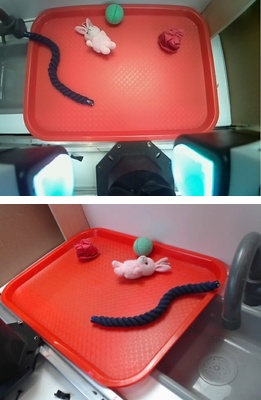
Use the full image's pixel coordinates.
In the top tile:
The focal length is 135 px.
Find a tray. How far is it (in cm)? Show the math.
Pixel: (122, 123)
Edge pixels: (26, 73), (214, 73)
Size in pixels = 214 - 26 = 188 px
Real size ≈ 40.2 cm
Depth = focal length · real size / size in pixels = 135 · 40.2 / 188 = 28.9 cm
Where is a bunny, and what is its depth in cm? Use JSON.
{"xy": [98, 39], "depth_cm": 26.5}
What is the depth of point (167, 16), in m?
0.300
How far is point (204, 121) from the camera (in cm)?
28.6
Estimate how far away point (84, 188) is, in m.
0.268
